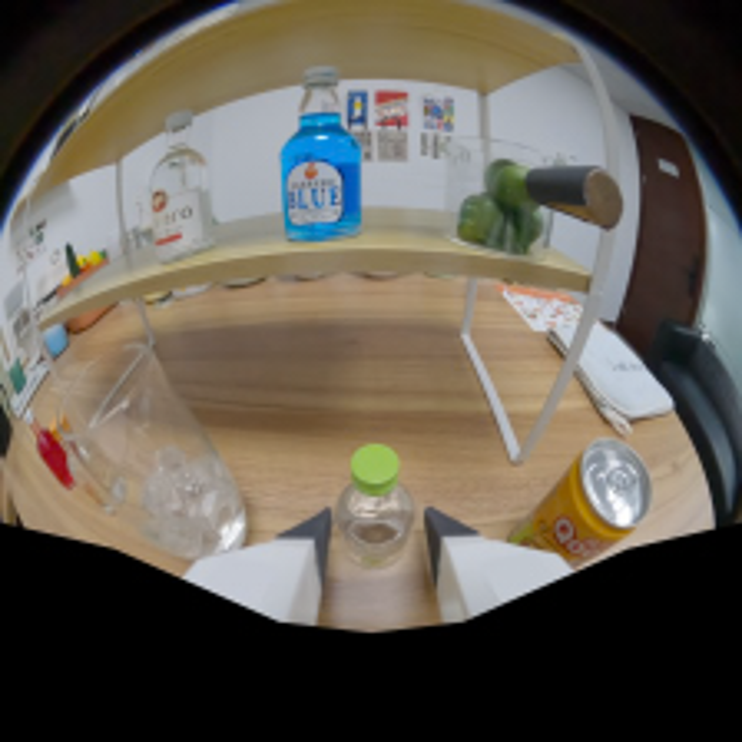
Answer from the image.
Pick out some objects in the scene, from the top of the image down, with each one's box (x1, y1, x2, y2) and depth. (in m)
1. blue liquor bottle: [282, 66, 361, 242], 0.098 m
2. clear glass liquor bottle: [149, 109, 215, 262], 0.107 m
3. clear container of limes: [447, 136, 553, 262], 0.102 m
4. small bottle with green cap: [335, 444, 414, 570], 0.108 m

